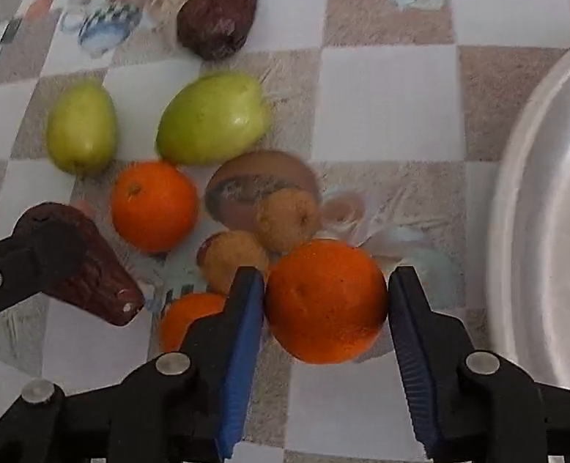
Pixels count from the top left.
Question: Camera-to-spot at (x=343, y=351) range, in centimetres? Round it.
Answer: Approx. 12cm.

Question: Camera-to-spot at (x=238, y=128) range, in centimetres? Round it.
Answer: Approx. 17cm.

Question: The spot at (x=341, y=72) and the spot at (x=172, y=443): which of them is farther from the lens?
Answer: The spot at (x=341, y=72).

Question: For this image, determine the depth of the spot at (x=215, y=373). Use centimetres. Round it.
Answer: Approx. 8cm.

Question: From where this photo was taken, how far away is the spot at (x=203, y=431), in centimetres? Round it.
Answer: Approx. 7cm.

